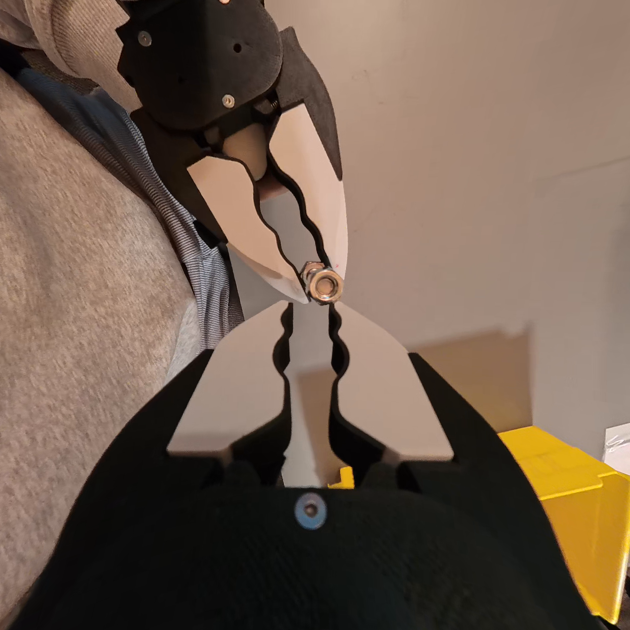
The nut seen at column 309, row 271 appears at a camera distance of 15.8 centimeters.
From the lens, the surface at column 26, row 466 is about 16.3 centimeters away.
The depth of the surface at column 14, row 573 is 14.0 centimeters.
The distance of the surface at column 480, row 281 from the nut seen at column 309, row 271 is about 24.9 centimeters.
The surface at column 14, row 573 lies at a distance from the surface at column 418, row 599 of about 22.0 centimeters.
